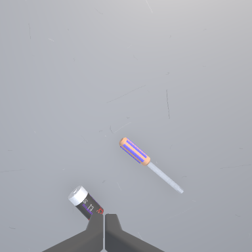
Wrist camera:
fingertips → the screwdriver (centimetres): 20.3
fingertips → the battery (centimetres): 18.5
